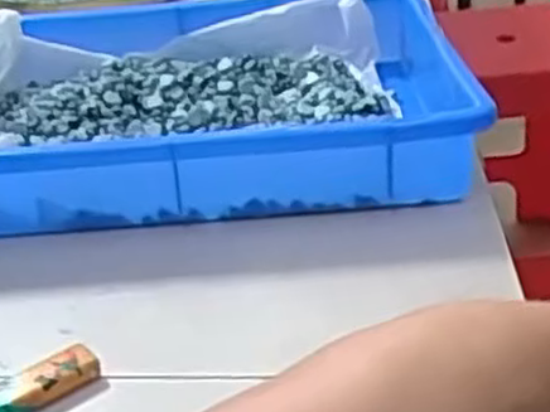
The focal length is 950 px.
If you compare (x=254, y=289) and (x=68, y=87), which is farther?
(x=68, y=87)

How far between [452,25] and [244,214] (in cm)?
116.5

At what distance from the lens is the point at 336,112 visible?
24.61 inches

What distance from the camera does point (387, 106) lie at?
0.659 metres

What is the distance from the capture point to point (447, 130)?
0.534 meters

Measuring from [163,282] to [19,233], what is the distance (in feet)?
0.355

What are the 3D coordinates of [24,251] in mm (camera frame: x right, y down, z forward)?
(-149, 27, 559)

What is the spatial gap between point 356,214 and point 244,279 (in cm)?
9.1

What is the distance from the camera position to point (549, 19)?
167.7 cm

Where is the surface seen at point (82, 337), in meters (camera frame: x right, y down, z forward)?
(-0.097, 0.066, 0.477)

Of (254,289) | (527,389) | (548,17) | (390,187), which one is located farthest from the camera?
(548,17)

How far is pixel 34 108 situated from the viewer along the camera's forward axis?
2.149 ft

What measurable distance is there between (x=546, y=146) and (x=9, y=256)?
4.918 ft

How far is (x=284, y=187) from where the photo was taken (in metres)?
0.556

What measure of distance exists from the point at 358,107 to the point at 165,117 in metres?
0.135

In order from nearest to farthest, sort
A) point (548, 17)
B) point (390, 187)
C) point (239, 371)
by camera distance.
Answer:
point (239, 371) < point (390, 187) < point (548, 17)

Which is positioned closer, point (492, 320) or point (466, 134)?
point (492, 320)

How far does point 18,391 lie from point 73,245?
14.5 centimetres

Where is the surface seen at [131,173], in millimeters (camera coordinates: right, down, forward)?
(-81, -19, 538)

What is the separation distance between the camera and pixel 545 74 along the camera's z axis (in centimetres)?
149.3

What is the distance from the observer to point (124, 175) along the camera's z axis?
21.19 inches

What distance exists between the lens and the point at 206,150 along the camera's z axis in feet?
1.738
